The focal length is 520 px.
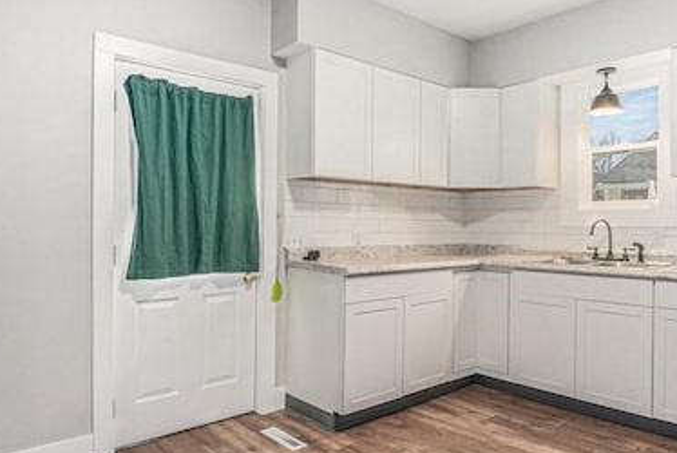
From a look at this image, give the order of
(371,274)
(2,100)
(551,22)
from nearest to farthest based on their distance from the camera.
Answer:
(2,100), (371,274), (551,22)

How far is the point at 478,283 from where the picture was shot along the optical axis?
386cm

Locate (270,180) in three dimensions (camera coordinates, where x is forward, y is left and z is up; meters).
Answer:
(3.57, 0.43, 0.31)

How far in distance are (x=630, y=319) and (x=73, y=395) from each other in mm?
3109

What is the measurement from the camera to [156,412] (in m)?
3.19

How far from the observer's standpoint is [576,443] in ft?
9.20

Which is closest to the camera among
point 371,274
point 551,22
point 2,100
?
point 2,100

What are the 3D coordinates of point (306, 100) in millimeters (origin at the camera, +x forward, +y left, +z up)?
(3495, 189, 825)

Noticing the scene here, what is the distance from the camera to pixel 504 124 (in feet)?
13.7

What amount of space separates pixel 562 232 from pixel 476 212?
890mm

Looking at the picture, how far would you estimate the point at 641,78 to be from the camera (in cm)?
364

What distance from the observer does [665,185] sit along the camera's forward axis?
3429 millimetres

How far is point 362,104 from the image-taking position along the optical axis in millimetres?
3714

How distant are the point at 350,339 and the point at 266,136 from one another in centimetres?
144

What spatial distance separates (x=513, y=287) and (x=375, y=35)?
6.79 feet

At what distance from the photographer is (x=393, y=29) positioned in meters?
3.91

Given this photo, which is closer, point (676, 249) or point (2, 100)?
point (2, 100)

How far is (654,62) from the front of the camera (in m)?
3.43

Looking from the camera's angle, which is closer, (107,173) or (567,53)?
(107,173)

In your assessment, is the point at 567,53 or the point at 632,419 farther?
the point at 567,53

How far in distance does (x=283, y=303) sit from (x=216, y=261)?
58 centimetres

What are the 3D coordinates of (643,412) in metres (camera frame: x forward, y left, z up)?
(2.89, -1.81, -1.10)

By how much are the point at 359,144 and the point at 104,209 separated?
1.63 m
